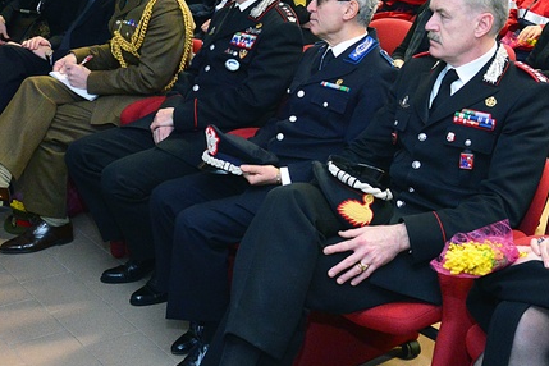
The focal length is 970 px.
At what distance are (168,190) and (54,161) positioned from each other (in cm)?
97

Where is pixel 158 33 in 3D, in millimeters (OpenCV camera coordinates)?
(-484, -625, 4111)

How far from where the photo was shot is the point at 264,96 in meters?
3.60

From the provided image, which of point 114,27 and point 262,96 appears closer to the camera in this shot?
point 262,96

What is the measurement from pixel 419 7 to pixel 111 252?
115 inches

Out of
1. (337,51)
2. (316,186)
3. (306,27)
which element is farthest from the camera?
(306,27)

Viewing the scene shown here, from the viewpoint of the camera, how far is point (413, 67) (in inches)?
113

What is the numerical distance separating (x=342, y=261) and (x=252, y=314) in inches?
10.4

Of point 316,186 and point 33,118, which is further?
point 33,118

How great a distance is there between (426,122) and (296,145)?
0.64 m

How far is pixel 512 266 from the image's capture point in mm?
2177

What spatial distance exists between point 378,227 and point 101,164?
162 centimetres

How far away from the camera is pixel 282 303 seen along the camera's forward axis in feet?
8.16

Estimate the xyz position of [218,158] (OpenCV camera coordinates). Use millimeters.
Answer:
(-176, -80, 3117)

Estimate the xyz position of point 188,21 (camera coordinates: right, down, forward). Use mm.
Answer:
(-363, -691, 4169)

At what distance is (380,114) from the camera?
2911 millimetres

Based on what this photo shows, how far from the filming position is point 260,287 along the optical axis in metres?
2.49

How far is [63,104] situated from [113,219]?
2.09 feet

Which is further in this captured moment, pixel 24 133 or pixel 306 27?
pixel 306 27

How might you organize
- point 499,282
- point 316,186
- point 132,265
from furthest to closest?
point 132,265, point 316,186, point 499,282

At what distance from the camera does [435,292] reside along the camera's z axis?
254 cm

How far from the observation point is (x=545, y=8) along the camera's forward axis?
4990 mm

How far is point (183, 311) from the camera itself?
10.1 ft
